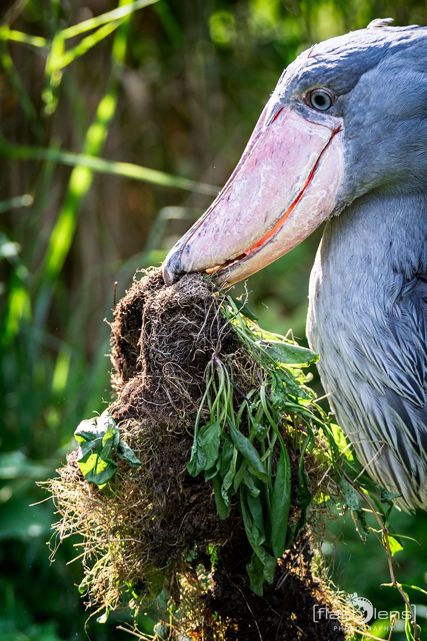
Using depth, how far is the green leaf near (280, 504) from the point at (258, 360) (millimetres)? Leave out the unit.
128
What's the z-distance of the point at (258, 360) from the camera (millimetres)? Leave out the unit.
1017
How far is it from the point at (352, 279) over to the point at (340, 184) (millimetres)? Leave out the unit.
93
